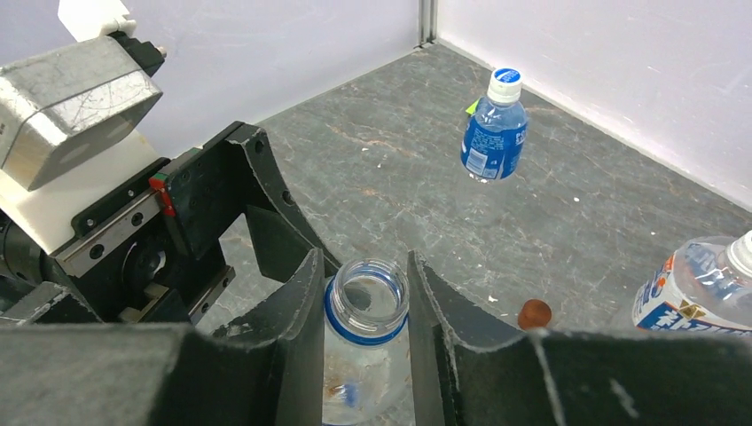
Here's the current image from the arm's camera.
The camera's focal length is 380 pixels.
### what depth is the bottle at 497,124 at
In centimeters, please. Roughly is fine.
Around 39 centimeters.

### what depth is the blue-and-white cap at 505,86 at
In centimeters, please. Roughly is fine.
Around 36 centimeters.

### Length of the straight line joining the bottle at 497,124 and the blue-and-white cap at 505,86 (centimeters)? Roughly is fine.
Around 4 centimeters.

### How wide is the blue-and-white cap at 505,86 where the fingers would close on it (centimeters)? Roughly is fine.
Around 3 centimeters.

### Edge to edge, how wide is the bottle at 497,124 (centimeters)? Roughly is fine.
Around 6 centimeters.

